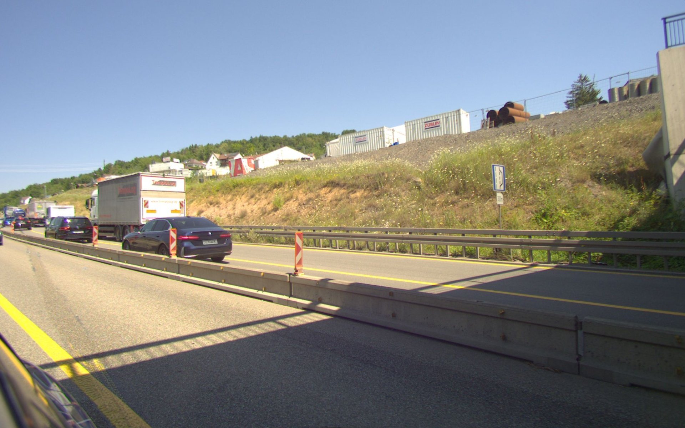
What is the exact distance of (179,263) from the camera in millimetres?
8364

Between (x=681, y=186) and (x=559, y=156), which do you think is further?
(x=559, y=156)

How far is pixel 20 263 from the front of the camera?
12.5 metres

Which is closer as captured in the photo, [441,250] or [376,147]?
[441,250]

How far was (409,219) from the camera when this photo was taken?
16872 millimetres

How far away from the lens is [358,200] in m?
21.8

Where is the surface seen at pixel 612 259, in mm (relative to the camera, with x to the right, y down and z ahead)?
(8329, 1388, 10784)

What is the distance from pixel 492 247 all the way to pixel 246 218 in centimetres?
2093

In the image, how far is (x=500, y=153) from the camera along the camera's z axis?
18.8 m

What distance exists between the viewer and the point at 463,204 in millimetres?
16740

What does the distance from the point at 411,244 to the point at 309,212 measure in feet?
35.3

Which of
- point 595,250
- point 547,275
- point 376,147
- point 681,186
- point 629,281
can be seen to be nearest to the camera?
point 629,281

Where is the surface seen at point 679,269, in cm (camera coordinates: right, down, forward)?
(770, 124, 800)

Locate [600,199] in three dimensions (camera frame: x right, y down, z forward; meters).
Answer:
(10.19, -0.52, 13.77)

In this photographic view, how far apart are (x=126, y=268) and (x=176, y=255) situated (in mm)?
2795

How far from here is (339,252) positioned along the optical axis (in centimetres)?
1391

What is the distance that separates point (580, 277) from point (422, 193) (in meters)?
11.3

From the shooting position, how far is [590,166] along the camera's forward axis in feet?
49.5

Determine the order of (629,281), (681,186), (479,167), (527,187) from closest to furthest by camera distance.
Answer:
(629,281)
(681,186)
(527,187)
(479,167)

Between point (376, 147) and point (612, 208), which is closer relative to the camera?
point (612, 208)

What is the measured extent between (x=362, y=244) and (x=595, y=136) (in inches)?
489

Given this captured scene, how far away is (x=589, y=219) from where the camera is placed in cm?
1283

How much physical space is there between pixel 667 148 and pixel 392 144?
1166 inches
